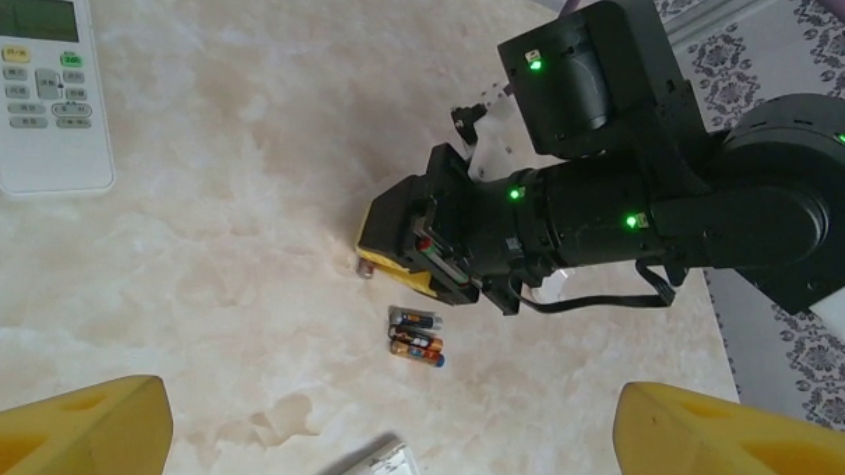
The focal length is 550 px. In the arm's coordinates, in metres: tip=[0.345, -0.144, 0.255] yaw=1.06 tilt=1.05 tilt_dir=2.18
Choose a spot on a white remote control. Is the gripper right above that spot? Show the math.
White remote control: at (52, 148)
Where the gripper would land: (98, 439)
Error right in the image ≈ -0.056 m
Error up in the image ≈ 0.137 m
Image right, in the arm's axes = (cos(yaw), sin(yaw)) = (cos(1.06), sin(1.06)) = (0.489, 0.872)
Image up, in the arm's axes = (-sin(yaw), cos(yaw)) = (-0.872, 0.489)
Move = error right × image right + error up × image up = -0.056 × (0.489, 0.872) + 0.137 × (-0.872, 0.489) = (-0.147, 0.018) m
New position = tip + move = (0.345, -0.144) + (-0.147, 0.018) = (0.198, -0.126) m
Distance to move = √((-0.147)² + 0.018²) = 0.148 m
Lined up (within 0.02 m)? 0.148 ≥ 0.02, so no
